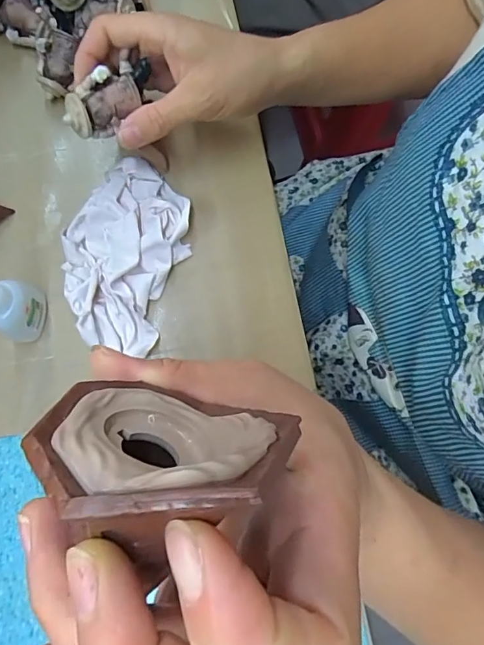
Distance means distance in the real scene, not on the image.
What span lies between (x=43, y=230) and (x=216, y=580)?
281 mm

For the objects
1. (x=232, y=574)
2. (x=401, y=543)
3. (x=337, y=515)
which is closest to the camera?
(x=232, y=574)

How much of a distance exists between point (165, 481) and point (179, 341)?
0.674 ft

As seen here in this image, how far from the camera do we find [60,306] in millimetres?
301

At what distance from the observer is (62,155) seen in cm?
31.7

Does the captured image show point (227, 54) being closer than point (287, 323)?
Yes

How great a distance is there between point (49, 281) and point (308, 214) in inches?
10.70

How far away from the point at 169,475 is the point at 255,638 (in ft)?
0.101

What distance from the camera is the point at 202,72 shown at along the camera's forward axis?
0.820 feet

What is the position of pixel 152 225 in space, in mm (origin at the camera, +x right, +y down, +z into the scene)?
(-60, -66, 297)

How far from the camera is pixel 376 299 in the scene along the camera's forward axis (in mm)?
367

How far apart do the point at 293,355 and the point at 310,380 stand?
19 millimetres

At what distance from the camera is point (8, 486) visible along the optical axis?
11.03 inches

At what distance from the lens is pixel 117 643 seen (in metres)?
0.094

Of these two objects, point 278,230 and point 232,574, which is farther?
point 278,230

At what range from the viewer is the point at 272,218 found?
12.71 inches

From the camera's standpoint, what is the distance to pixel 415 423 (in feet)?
1.188

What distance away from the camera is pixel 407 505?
0.679ft

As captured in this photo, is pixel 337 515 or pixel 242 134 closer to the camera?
pixel 337 515

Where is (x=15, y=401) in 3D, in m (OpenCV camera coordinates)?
(-0.145, 0.050, 0.290)

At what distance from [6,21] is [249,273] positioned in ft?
0.926

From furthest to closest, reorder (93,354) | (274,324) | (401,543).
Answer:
(274,324) → (401,543) → (93,354)

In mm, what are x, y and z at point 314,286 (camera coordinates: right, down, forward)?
(66, -35, 434)
